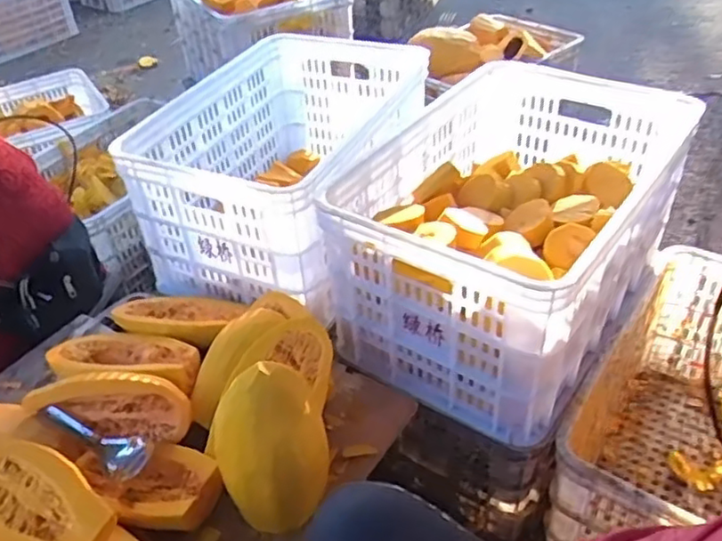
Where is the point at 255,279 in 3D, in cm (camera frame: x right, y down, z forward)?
(-16.8, 1.5, 104.2)

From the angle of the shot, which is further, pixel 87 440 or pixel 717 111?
pixel 717 111

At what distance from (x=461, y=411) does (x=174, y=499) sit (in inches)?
15.78

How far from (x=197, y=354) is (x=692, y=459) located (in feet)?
2.817

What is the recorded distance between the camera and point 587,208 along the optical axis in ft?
3.153

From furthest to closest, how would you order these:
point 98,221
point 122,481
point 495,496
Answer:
point 98,221, point 495,496, point 122,481

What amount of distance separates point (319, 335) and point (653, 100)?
0.654m

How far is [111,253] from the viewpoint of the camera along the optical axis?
143.5 centimetres

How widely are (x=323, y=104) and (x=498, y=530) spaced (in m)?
0.900

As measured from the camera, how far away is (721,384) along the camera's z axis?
4.132 ft

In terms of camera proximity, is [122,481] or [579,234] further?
[579,234]

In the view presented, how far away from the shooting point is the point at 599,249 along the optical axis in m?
0.775

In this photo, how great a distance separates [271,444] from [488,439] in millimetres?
368

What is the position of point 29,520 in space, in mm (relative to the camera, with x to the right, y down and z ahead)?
(-375, 283, 729)

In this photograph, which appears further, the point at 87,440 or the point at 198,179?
the point at 198,179

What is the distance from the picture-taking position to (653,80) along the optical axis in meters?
2.532

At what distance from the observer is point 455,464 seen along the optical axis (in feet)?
3.344

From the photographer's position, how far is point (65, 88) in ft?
6.342

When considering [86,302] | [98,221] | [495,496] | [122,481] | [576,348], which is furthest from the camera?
[98,221]

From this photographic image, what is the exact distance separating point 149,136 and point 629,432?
0.996 metres

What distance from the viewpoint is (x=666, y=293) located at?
122.8 cm

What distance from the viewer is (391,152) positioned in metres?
0.992

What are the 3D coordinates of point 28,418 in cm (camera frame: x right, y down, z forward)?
(-44.1, 19.6, 85.3)
